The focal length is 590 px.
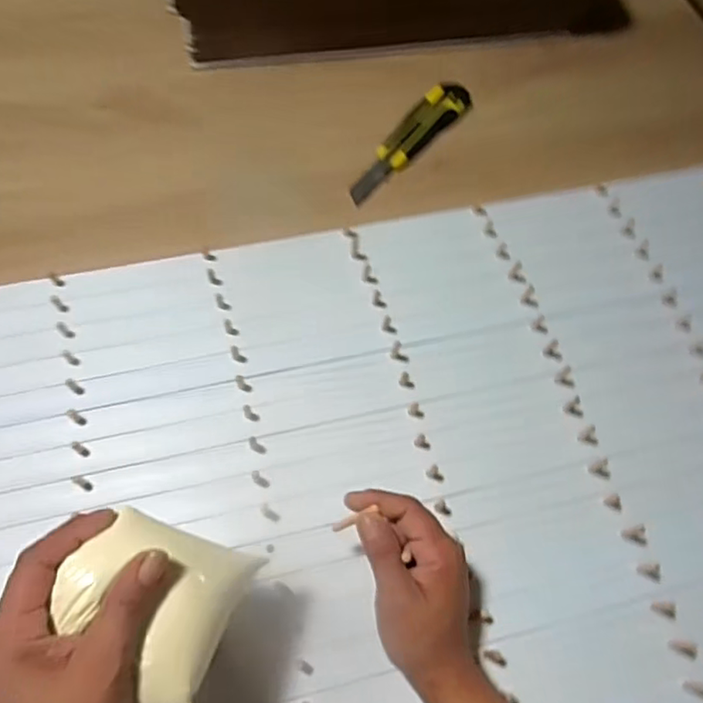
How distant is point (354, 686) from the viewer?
1.289 feet

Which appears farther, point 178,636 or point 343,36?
point 343,36

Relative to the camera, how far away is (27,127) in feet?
2.083

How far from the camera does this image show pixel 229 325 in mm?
490

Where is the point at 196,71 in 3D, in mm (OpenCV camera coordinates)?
(-180, -326, 687)

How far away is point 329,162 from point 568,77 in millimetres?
329

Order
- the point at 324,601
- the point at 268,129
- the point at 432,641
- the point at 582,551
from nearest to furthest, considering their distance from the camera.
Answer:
the point at 432,641
the point at 324,601
the point at 582,551
the point at 268,129

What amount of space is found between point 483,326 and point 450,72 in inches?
13.13

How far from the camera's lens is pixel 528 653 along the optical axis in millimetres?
446

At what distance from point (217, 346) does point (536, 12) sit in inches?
22.76

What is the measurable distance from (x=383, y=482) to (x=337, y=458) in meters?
0.040

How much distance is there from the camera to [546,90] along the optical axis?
0.722 meters

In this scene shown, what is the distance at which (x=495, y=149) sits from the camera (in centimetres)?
68.2

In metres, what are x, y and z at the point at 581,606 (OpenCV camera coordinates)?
(0.173, 0.192, 0.444)

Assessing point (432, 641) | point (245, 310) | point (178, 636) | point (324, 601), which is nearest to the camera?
point (178, 636)

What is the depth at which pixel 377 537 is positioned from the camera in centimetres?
36.8

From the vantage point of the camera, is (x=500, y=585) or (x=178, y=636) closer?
(x=178, y=636)

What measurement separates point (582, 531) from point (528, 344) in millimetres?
159

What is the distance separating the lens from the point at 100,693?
0.269 metres

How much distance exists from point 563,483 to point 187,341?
1.075 feet

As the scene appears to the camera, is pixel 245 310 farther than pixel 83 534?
Yes

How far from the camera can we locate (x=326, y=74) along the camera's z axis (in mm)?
700

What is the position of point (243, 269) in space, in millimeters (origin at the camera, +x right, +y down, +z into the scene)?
(-95, -73, 522)
